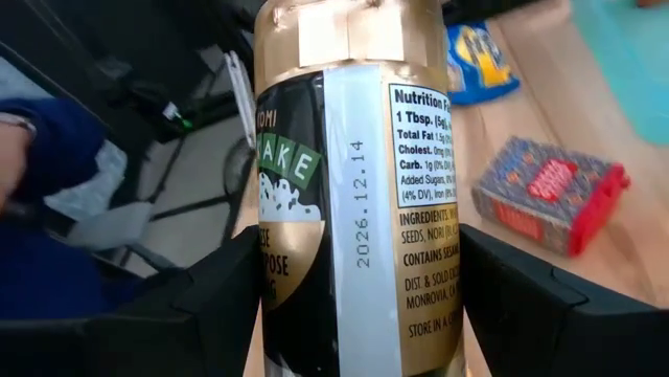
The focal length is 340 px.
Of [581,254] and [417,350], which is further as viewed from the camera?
[581,254]

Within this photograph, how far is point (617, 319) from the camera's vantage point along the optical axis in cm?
5.6

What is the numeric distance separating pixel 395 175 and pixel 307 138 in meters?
0.02

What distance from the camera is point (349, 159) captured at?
0.248 ft

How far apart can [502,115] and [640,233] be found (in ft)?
0.55

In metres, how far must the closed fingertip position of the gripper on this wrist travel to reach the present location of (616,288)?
0.22

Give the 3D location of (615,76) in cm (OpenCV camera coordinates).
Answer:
(26.2, -10.0, 31.1)

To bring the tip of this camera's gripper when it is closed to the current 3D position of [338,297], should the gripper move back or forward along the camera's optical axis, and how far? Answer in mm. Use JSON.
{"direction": "back", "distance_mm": 35}

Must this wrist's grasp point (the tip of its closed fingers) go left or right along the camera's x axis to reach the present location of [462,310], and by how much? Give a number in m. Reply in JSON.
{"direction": "right", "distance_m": 0.024}

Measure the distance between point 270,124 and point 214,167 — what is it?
2.36 m

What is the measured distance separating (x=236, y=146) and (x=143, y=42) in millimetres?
2243

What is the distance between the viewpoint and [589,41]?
360 millimetres

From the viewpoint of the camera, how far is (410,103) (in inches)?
3.11

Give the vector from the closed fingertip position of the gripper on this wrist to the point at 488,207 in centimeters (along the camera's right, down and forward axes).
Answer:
(11.7, -0.1, 16.7)

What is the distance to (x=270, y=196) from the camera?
0.09 metres

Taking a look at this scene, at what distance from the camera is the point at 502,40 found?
17.19 inches

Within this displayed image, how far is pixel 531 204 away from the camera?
24.3 centimetres

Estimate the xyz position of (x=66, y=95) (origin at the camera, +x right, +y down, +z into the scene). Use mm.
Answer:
(-1846, -628, 2347)

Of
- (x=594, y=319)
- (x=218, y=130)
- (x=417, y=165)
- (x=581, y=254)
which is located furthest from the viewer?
(x=218, y=130)

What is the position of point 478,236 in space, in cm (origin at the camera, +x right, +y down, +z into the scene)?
(4.3, 1.5, 10.0)

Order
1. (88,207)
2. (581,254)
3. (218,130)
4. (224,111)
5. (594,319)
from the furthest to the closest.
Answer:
(218,130) → (88,207) → (224,111) → (581,254) → (594,319)

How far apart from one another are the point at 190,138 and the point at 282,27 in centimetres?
295.0

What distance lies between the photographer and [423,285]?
7.7 cm

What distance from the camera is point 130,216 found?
76.2cm

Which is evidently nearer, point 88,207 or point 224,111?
point 224,111

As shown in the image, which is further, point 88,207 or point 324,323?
point 88,207

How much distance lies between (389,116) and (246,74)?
528 millimetres
